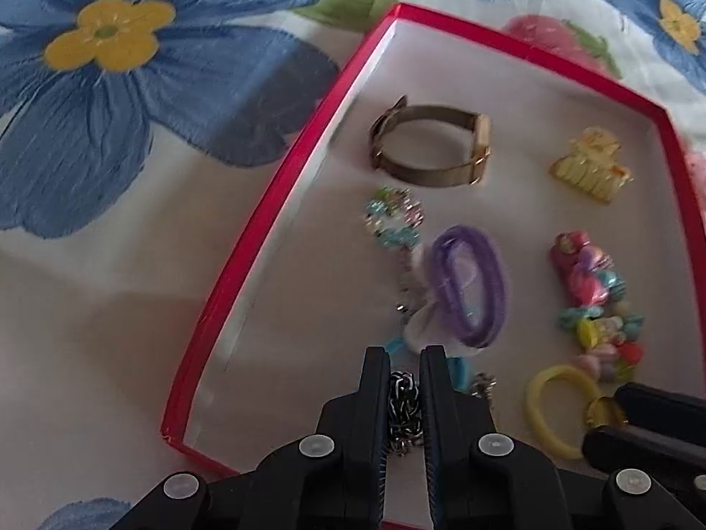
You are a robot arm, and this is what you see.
To centre the wristwatch, which direction would be counterproductive to pan, left or right?
Answer: Left
If this photo were placed immediately to the left of another photo, would the wristwatch be closer to the join than to this photo's outer edge?
Answer: Yes
